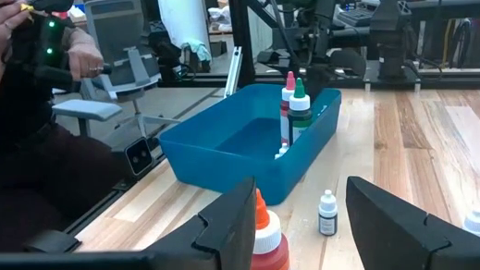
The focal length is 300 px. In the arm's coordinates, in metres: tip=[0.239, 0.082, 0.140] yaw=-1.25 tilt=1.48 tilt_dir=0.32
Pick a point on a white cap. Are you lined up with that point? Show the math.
White cap: pixel (268, 235)
Spot straight below the gripper: below the picture
Offset right in the picture ≈ -0.015 m
Offset up in the picture ≈ 0.052 m
Picture right, in the arm's axes = (cos(yaw), sin(yaw)) = (cos(-1.25), sin(-1.25)) = (0.315, -0.949)
Picture up, in the arm's axes = (-sin(yaw), cos(yaw)) = (0.949, 0.315)
Move = offset right · picture right + offset up · picture up = -0.015 · (0.315, -0.949) + 0.052 · (0.949, 0.315) = (0.045, 0.031) m
Target = tip + move = (0.239, 0.082) + (0.045, 0.031) = (0.284, 0.113) m
Length of the move = √(0.045² + 0.031²) = 0.055 m
Lined up (within 0.02 m)? 0.055 ≥ 0.02, so no
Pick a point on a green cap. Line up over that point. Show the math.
Green cap: pixel (300, 91)
Spot straight below the gripper: below the picture
Offset right in the picture ≈ 0.025 m
Offset up in the picture ≈ 0.293 m
Picture right, in the arm's axes = (cos(yaw), sin(yaw)) = (cos(-1.25), sin(-1.25)) = (0.315, -0.949)
Picture up, in the arm's axes = (-sin(yaw), cos(yaw)) = (0.949, 0.315)
Move = offset right · picture right + offset up · picture up = 0.025 · (0.315, -0.949) + 0.293 · (0.949, 0.315) = (0.286, 0.069) m
Target = tip + move = (0.239, 0.082) + (0.286, 0.069) = (0.525, 0.151) m
Length of the move = √(0.286² + 0.069²) = 0.294 m
Lined up before moving (within 0.02 m)? 0.294 ≥ 0.02, so no
